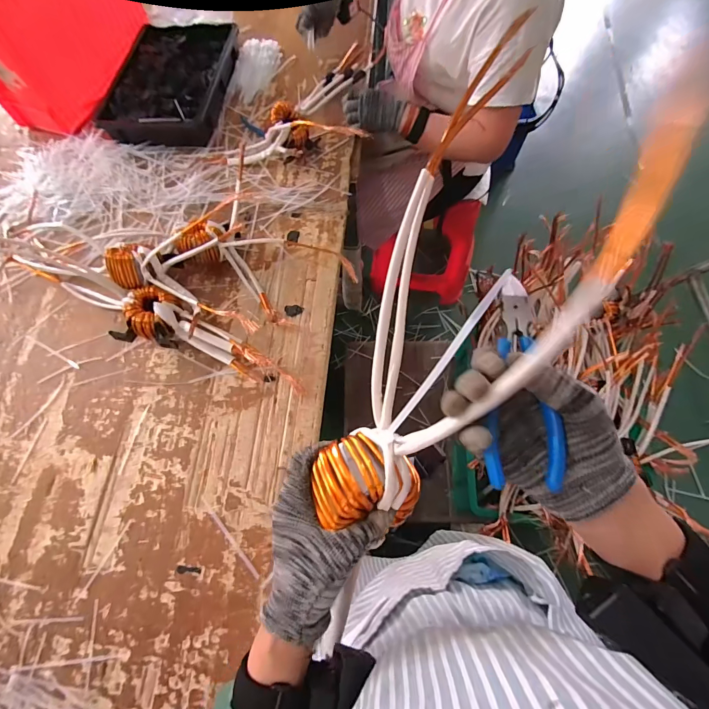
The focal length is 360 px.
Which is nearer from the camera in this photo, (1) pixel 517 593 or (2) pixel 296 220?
(1) pixel 517 593

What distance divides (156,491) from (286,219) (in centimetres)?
52.8

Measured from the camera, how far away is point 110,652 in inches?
17.77

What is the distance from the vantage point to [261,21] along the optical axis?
99.5 centimetres

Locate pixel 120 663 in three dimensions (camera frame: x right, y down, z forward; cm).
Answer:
(-30.1, 39.8, 44.6)

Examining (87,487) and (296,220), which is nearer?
(87,487)

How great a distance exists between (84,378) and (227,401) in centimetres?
26.3

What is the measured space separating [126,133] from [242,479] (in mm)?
795

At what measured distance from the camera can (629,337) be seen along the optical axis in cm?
91.8

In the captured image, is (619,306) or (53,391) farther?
(619,306)

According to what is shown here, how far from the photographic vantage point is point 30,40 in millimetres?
684

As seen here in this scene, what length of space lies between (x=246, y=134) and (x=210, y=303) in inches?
17.76

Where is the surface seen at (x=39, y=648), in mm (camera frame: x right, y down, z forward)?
(-420, 391, 458)

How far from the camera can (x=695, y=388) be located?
1272 millimetres

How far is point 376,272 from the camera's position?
4.552 feet

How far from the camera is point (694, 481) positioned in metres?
1.181

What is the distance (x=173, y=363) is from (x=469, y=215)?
95.3cm

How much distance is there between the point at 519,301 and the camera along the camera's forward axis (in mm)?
269

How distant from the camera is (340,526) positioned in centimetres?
25.9

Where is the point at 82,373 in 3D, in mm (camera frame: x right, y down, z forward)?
(-470, 33, 602)

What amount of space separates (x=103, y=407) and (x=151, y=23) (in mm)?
947

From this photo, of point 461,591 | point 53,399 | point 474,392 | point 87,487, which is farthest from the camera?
point 53,399

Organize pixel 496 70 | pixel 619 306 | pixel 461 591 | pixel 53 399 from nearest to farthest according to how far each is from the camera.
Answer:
pixel 461 591, pixel 53 399, pixel 496 70, pixel 619 306
